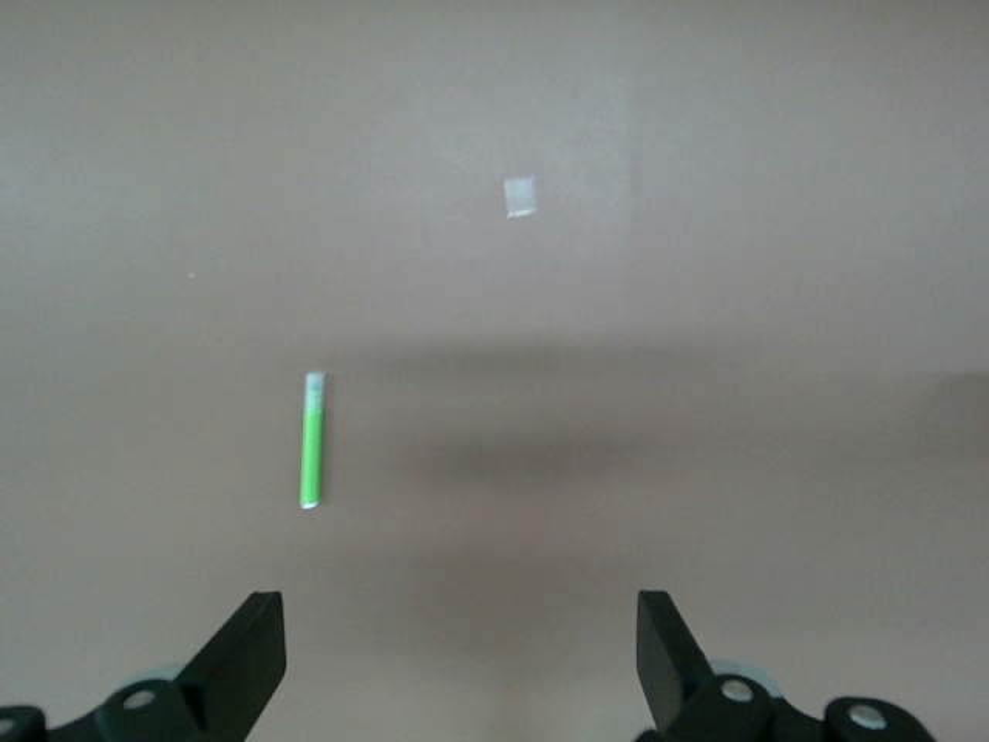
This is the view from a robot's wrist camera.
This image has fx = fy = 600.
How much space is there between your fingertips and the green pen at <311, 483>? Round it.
~0.44 meters.
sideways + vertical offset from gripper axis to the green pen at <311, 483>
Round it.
Left: 0.17 meters; down: 0.07 meters.
